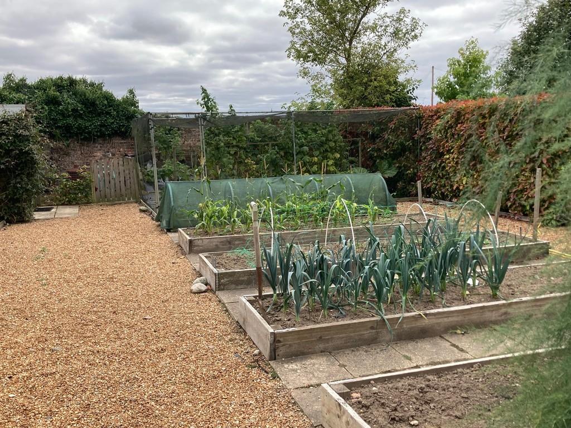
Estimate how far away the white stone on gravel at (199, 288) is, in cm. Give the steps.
Opposite edges: (190, 289), (207, 286)
Physical size ≈ 16.8 cm
Apparent size = √((207 - 190)² + (289 - 286)²) = 17 px
Focal length ≈ 510 px
Depth = focal length × physical size / apparent size = 510 × 16.8 / 17 = 504.0 cm
